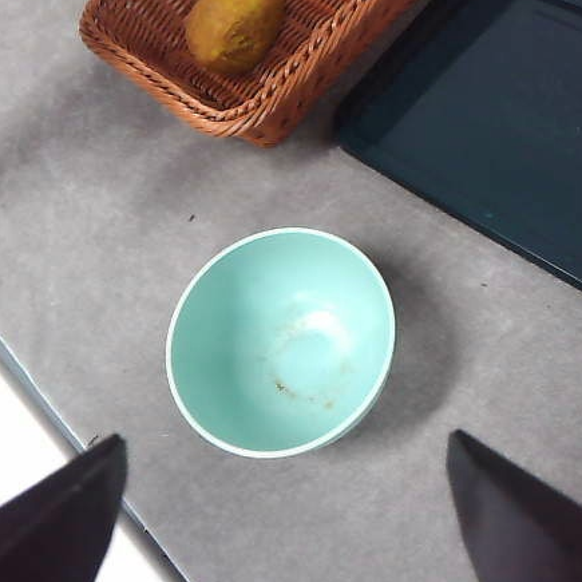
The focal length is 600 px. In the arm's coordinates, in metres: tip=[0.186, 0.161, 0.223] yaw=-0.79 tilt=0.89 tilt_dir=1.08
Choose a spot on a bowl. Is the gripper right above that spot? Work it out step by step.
Bowl: at (280, 343)
Spot straight below the gripper: (426, 544)
Offset right in the picture ≈ -0.072 m
Offset up in the picture ≈ 0.111 m
Picture right, in the arm's axes = (cos(yaw), sin(yaw)) = (cos(-0.79), sin(-0.79)) = (0.704, -0.710)
Picture up, in the arm's axes = (-sin(yaw), cos(yaw)) = (0.710, 0.704)
Move = offset right · picture right + offset up · picture up = -0.072 · (0.704, -0.710) + 0.111 · (0.710, 0.704) = (0.028, 0.129) m
Goal = tip + move = (0.186, 0.161) + (0.028, 0.129) = (0.214, 0.290) m
Distance to move = √(0.028² + 0.129²) = 0.132 m
Lined up (within 0.02 m)? 0.132 ≥ 0.02, so no
